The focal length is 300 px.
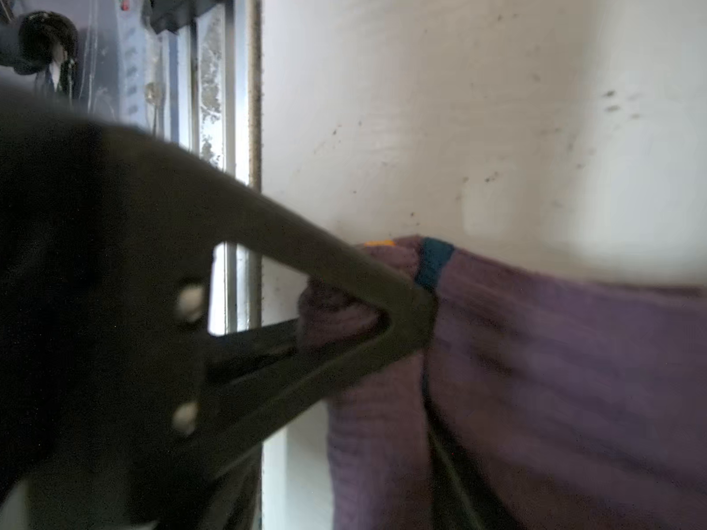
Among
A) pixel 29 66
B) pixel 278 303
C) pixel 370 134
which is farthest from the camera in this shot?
pixel 29 66

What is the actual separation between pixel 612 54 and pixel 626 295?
0.053 metres

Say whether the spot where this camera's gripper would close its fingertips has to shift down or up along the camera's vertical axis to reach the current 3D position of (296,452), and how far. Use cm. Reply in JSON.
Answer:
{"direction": "down", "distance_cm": 3.2}

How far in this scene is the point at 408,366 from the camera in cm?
9.0

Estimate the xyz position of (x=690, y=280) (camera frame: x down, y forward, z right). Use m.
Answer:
(0.003, 0.070, 0.074)

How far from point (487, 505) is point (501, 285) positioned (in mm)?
48

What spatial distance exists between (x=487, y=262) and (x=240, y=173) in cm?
11.5

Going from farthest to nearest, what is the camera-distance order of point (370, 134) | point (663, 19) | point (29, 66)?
point (29, 66) > point (370, 134) > point (663, 19)

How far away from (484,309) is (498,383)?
0.020 meters

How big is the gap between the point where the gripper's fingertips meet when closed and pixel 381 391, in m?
0.022

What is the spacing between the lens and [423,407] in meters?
0.090

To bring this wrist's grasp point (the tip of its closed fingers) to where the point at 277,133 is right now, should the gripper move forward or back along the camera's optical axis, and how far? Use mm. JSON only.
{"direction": "forward", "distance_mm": 34}

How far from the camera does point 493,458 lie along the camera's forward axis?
84 mm

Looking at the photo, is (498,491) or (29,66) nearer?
(498,491)

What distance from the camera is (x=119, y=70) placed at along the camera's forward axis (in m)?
0.192

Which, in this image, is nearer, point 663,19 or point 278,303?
point 663,19

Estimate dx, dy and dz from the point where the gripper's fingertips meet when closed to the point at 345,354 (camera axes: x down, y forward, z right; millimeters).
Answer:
(-27, -20, 4)

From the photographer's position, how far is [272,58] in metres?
0.127

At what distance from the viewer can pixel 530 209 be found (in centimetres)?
8.4

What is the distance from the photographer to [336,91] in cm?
11.2

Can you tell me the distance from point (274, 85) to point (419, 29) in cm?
6.5

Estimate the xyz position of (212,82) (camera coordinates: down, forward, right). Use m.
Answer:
(-0.087, 0.146, -0.072)

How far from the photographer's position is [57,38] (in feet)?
0.723

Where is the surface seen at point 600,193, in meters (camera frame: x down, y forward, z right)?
(-0.017, 0.076, 0.061)

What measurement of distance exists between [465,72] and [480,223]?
0.139ft

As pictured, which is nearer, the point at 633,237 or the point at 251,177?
the point at 633,237

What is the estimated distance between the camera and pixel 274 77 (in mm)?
127
